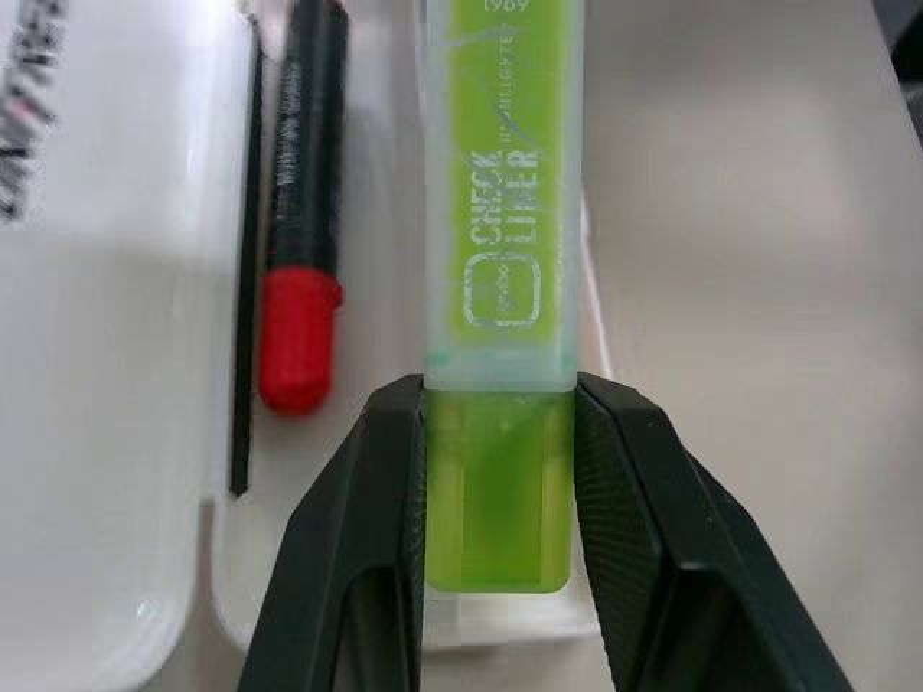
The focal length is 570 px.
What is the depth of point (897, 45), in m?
0.186
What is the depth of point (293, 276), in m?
0.132
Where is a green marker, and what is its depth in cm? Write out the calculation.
Position in the image: (505, 58)
Edges: (427, 296), (577, 296)
Apparent size = 577 - 427 = 150 px
Actual size ≈ 2.3 cm
Depth = focal length · actual size / apparent size = 570 · 2.3 / 150 = 8.7 cm
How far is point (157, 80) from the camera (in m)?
0.133
